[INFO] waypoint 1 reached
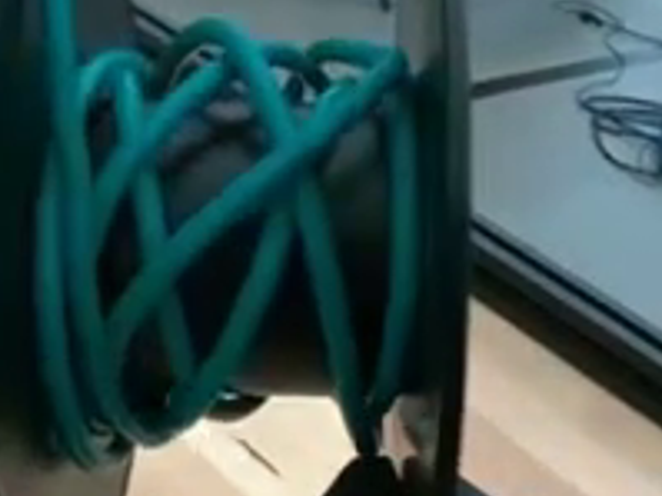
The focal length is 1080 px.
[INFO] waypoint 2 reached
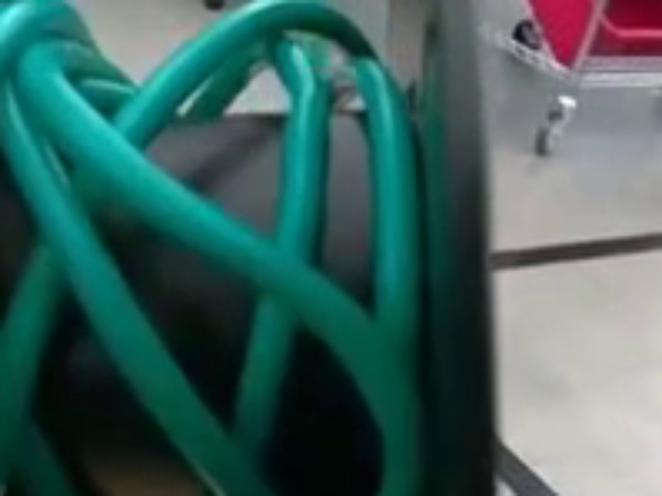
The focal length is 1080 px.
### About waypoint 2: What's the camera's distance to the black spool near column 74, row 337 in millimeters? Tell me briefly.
I'd say 87mm.

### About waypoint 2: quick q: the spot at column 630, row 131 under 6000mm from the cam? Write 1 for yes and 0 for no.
1

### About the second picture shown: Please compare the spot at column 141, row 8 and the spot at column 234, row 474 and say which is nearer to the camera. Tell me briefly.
The nearer one is the spot at column 234, row 474.

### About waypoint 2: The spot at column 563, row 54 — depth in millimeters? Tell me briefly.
The camera is 3059mm from the spot at column 563, row 54.

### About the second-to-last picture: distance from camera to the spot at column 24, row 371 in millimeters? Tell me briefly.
Looks like 96mm.

